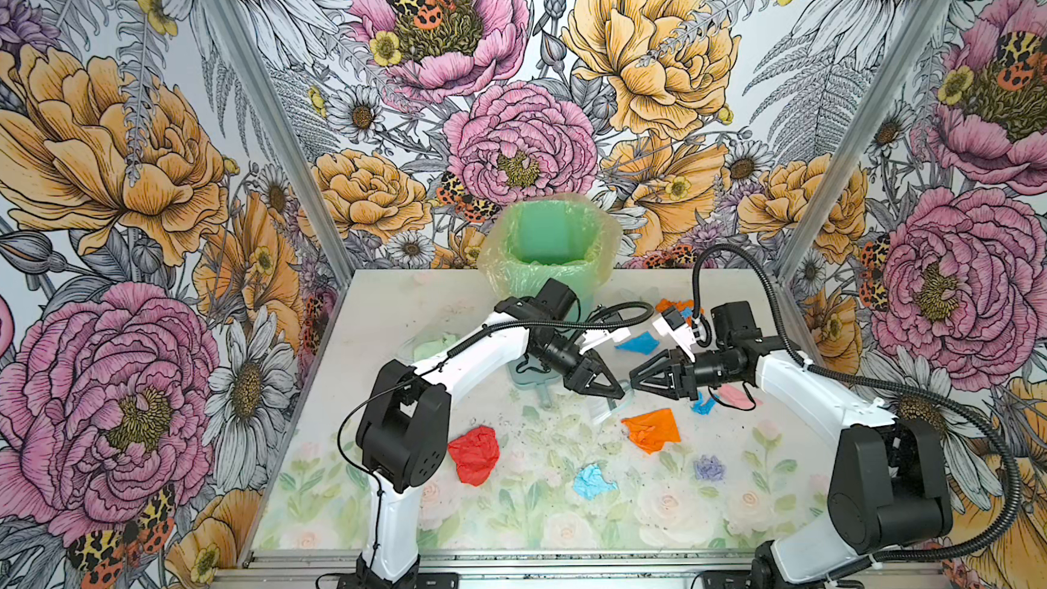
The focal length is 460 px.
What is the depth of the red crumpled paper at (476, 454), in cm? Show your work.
Endpoints: (467, 431), (486, 477)
Real span ≈ 9.5 cm
Apparent span = √((486 - 467)² + (477 - 431)²) = 50 px
Distance from the camera = focal length × real span / apparent span = 460 × 9.5 / 50 = 87.4 cm
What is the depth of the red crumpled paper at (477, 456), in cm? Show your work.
Endpoints: (456, 465), (498, 447)
Real span ≈ 8.7 cm
Apparent span = √((498 - 456)² + (465 - 447)²) = 46 px
Distance from the camera = focal length × real span / apparent span = 460 × 8.7 / 46 = 87.0 cm
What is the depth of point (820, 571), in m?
0.591
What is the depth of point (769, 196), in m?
1.101
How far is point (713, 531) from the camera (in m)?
0.834
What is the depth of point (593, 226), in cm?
96.3
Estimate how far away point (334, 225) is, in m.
1.132
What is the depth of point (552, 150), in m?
1.003
